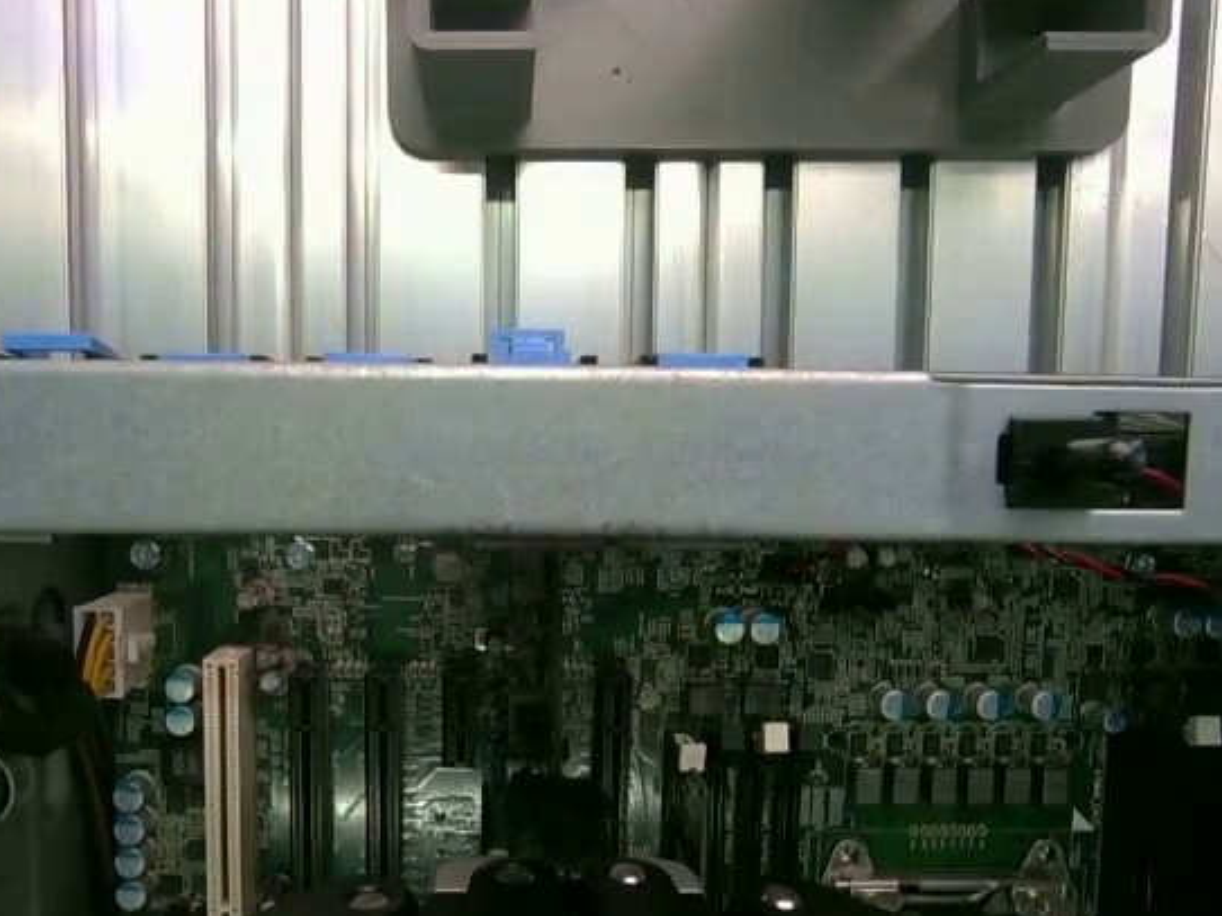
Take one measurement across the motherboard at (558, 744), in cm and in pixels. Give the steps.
True size ≈ 27.4 cm
Opposite edges: (112, 727), (1106, 766)
Apparent size = √((1106 - 112)² + (766 - 727)²) = 995 px
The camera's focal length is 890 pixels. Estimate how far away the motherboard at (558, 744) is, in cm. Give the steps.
Depth = focal length · true size / apparent size = 890 · 27.4 / 995 = 24.5 cm
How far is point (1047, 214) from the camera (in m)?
0.26
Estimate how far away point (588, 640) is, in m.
0.24
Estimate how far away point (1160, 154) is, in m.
0.25
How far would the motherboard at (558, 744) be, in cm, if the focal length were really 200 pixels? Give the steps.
Depth = focal length · true size / apparent size = 200 · 27.4 / 995 = 5.5 cm
